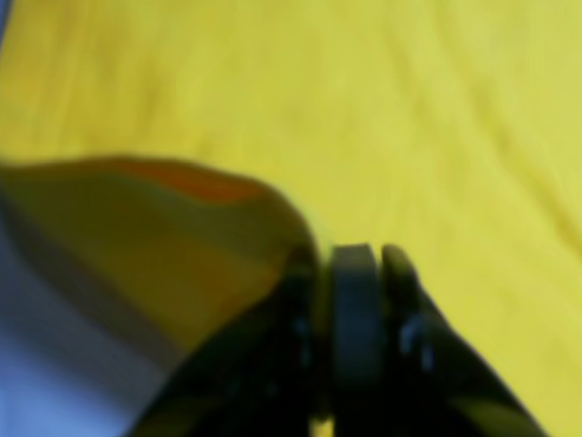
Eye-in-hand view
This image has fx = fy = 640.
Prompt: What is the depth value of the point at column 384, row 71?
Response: 9 inches

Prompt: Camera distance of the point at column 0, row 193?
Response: 7 inches

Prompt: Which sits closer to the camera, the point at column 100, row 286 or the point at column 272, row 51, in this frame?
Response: The point at column 100, row 286

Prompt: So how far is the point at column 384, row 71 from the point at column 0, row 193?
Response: 5 inches

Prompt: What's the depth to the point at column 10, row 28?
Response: 8 inches

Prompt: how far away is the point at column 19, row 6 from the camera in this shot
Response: 8 inches

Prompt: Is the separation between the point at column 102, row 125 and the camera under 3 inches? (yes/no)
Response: No

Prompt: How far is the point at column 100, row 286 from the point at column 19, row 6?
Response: 3 inches

